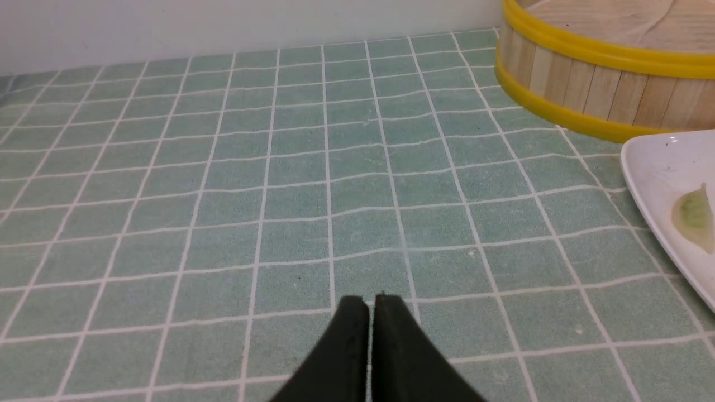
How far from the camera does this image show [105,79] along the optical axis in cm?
52.2

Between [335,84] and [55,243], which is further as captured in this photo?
[335,84]

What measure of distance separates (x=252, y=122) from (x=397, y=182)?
0.15 m

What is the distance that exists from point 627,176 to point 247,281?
0.25 metres

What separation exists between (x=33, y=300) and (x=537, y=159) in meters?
0.35

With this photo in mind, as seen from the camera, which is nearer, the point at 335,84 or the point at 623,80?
the point at 623,80

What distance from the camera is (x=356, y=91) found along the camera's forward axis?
0.47m

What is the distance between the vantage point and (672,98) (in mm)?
356

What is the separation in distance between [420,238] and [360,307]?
0.22m

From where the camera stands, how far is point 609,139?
39.1 centimetres

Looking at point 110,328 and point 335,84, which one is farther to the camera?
point 335,84

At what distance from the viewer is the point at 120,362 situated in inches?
10.45

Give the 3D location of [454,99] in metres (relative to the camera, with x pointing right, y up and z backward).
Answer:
(0.085, 0.097, -0.452)

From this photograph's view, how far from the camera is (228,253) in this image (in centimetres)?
32.2

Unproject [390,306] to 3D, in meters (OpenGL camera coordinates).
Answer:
(0.007, -0.021, -0.108)

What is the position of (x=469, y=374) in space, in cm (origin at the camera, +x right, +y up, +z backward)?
(5.4, -8.2, -24.8)

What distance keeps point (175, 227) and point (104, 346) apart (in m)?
0.09

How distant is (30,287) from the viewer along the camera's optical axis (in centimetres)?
30.9

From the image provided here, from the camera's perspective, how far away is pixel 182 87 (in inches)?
19.65

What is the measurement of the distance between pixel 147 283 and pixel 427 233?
0.17m

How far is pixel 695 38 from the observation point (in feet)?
1.46
